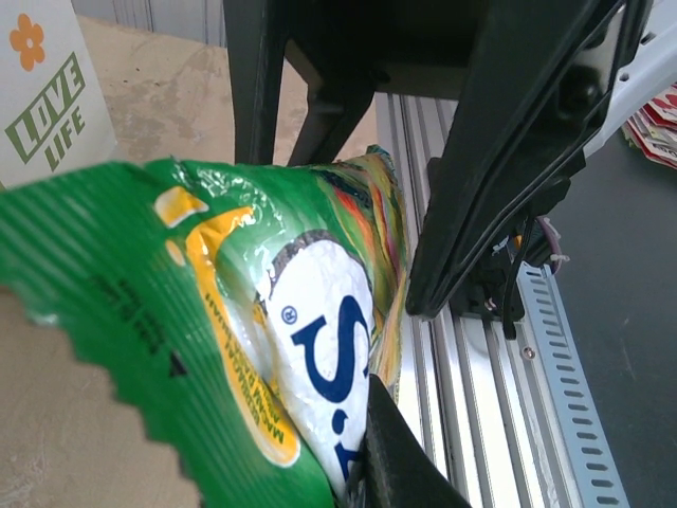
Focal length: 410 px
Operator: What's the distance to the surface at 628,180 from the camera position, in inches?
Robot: I'd estimate 21.9 in.
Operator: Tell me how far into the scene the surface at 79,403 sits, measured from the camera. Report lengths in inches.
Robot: Depth: 10.2 in.
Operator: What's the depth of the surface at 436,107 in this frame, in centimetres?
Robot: It's 55.4 cm away.
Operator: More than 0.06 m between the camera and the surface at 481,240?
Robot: yep
